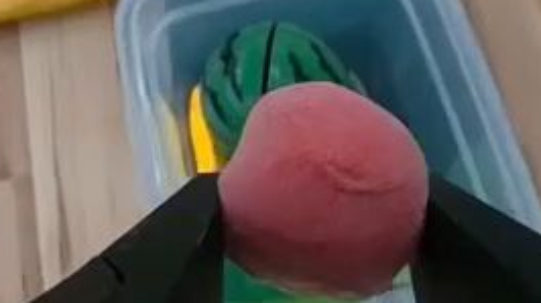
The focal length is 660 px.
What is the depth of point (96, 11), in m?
0.332
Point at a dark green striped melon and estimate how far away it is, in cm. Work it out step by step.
Position in the image: (269, 57)
Edge pixels: (204, 108), (328, 47)
Size in pixels = √((328 − 204)² + (108 − 47)²) = 138 px
True size ≈ 5.5 cm
Depth = focal length × true size / size in pixels = 660 × 5.5 / 138 = 26.3 cm
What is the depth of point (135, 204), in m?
0.300
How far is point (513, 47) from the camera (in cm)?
33.8
